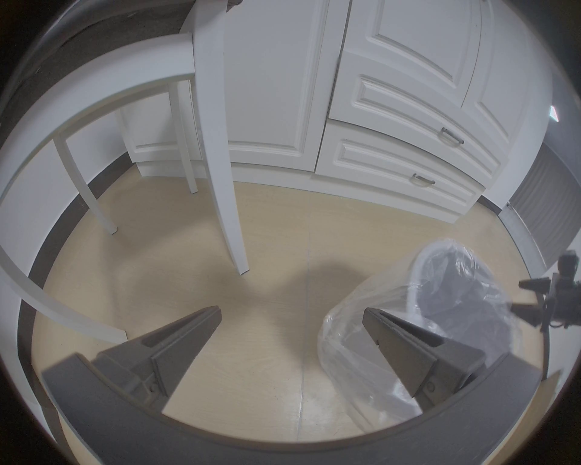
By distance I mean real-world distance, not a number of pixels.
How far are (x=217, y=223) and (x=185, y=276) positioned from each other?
6.88 inches

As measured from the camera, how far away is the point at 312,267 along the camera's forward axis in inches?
14.93

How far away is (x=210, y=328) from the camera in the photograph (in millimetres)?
82

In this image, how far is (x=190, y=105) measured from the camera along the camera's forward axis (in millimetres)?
339

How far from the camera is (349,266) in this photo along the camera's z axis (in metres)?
0.392

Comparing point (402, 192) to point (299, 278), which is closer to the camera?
point (299, 278)

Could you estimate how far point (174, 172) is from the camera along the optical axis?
53.6 centimetres

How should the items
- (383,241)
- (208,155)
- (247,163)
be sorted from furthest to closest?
(247,163) → (383,241) → (208,155)

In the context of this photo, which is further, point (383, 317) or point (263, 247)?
point (263, 247)

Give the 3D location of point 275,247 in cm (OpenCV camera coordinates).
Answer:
(-3.9, 3.8, 40.3)

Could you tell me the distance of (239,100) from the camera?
34.0 centimetres

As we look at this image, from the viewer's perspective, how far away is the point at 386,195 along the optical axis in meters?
0.538

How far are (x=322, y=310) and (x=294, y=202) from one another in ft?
1.130

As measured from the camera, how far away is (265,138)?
0.425 metres

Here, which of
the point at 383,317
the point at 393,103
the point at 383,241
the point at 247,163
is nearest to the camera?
the point at 383,317

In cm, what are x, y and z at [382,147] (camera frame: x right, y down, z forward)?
(27.8, -25.8, 39.6)

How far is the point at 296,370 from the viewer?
0.764 ft

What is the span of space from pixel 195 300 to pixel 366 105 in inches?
24.52

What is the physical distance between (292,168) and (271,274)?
1.141 feet

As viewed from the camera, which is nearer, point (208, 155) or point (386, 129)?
point (208, 155)

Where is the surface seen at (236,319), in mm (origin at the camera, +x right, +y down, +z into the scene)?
(-110, 176, 283)

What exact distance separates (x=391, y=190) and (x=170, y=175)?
0.891 metres

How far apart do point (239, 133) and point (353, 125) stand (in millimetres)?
332
